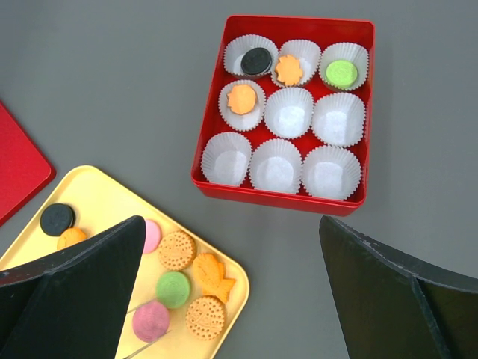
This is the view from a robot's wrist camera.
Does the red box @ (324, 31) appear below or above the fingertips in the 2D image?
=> above
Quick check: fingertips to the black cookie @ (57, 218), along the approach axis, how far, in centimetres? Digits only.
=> 13.7
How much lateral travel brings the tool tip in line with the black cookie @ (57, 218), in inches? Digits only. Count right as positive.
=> -9.7
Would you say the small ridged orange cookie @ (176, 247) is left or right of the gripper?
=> left
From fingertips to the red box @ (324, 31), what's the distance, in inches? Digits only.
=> 14.5
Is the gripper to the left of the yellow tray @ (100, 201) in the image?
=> no
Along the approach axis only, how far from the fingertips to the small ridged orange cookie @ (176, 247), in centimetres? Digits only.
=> 9.3
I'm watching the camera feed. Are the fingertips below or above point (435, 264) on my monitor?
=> above
